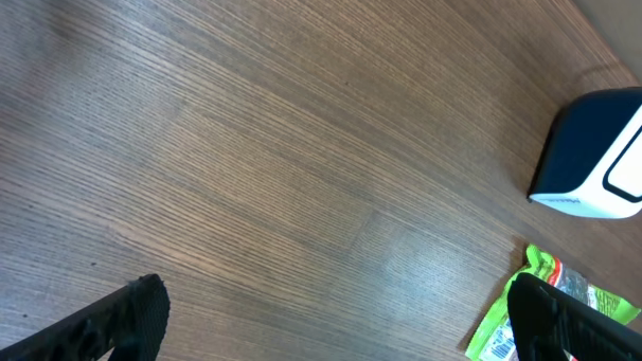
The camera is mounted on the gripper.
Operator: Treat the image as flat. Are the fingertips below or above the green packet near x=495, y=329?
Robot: In the image, the fingertips are above the green packet near x=495, y=329.
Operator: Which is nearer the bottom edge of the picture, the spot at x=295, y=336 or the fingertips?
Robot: The spot at x=295, y=336 is nearer the bottom of the picture than the fingertips.
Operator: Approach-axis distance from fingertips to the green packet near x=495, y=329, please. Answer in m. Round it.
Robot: It's 0.16 m.
